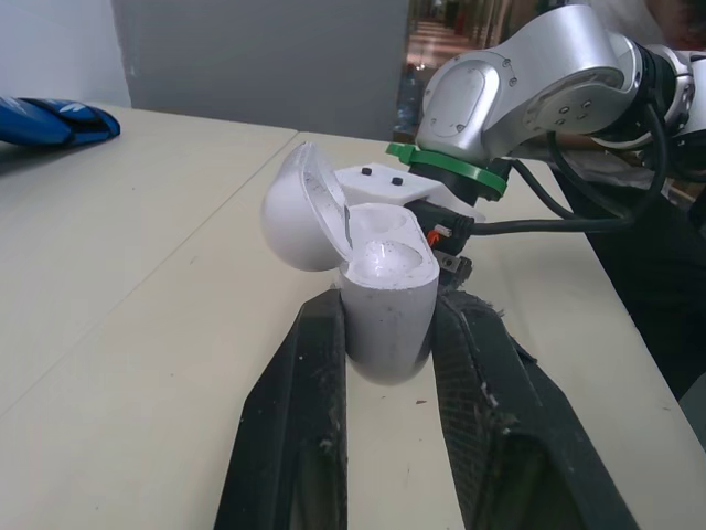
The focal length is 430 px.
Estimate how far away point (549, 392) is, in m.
0.064
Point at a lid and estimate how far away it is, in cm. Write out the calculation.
Pixel: (305, 214)
Edges: (282, 167), (329, 268)
Size in pixels = √((329 - 282)² + (268 - 167)²) = 111 px
Physical size ≈ 2.5 cm
Distance = focal length · physical size / size in pixels = 430 · 2.5 / 111 = 9.7 cm
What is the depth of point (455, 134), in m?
0.250
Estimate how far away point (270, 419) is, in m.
0.062
